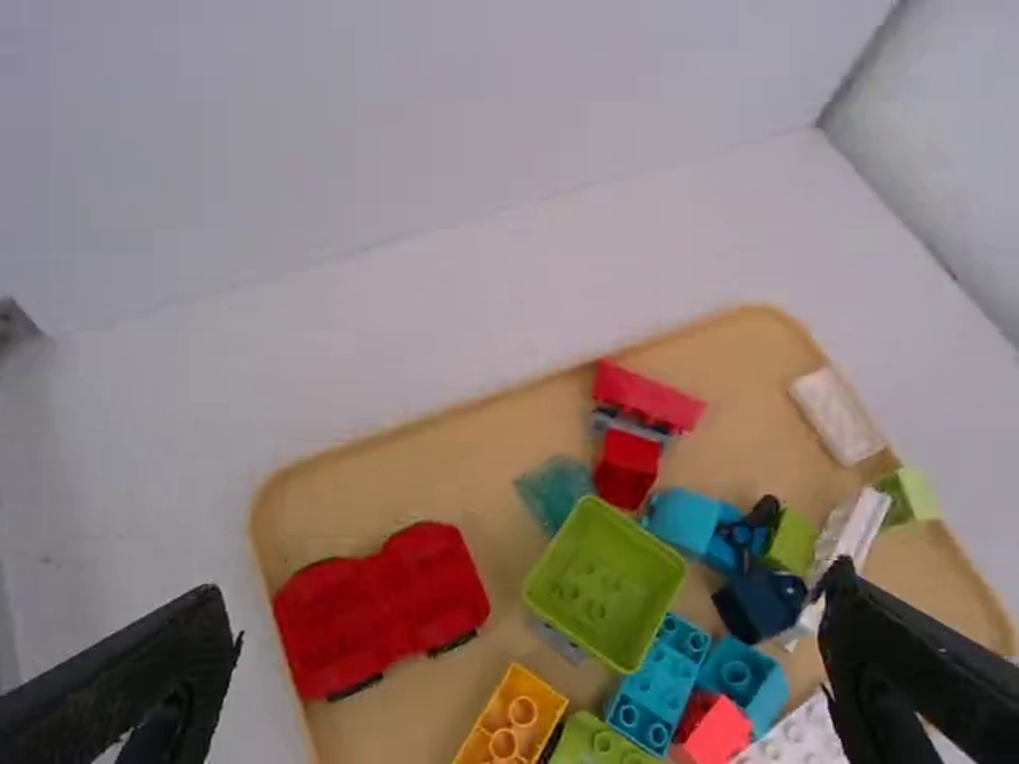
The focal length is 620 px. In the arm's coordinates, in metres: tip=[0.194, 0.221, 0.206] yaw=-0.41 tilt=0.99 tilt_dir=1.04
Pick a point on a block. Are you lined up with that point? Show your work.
Block: pixel (737, 672)
Spot straight below the gripper: (437, 706)
Offset right in the picture: about 0.149 m
Offset up in the picture: about 0.015 m
Picture right, in the arm's axes = (cos(yaw), sin(yaw)) = (cos(-0.41), sin(-0.41)) = (0.917, -0.399)
Picture up, in the arm's axes = (-sin(yaw), cos(yaw)) = (0.399, 0.917)
Move = offset right * picture right + offset up * picture up = 0.149 * (0.917, -0.399) + 0.015 * (0.399, 0.917) = (0.143, -0.046) m
Goal = tip + move = (0.194, 0.221) + (0.143, -0.046) = (0.337, 0.175) m
Distance to move = sqrt(0.143^2 + (-0.046)^2) = 0.150 m
Lined up (within 0.02 m)? 0.150 >= 0.02, so no
